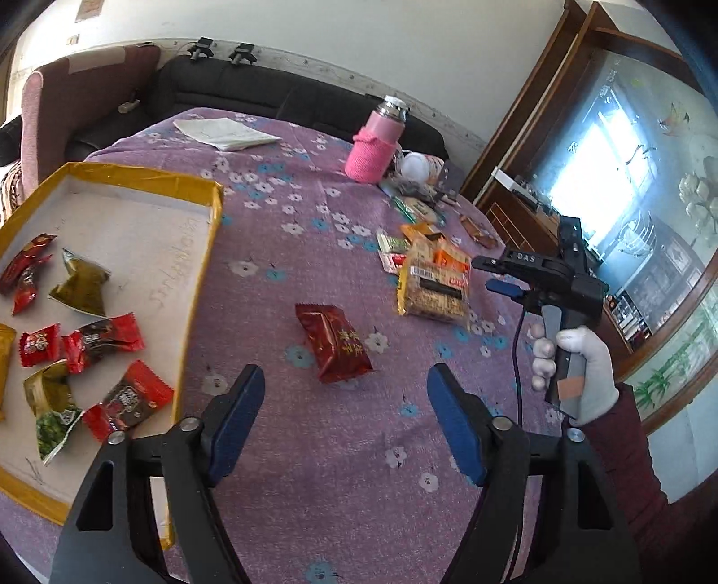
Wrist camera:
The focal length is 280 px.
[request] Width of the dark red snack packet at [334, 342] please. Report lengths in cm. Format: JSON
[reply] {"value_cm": 4}
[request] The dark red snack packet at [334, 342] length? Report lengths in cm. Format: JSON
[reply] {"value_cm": 7}
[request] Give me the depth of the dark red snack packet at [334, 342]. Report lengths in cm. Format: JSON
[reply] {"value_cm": 21}
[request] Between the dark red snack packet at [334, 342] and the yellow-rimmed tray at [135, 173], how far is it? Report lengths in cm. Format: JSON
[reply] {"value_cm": 29}
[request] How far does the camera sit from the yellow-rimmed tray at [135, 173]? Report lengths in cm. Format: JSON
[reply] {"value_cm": 23}
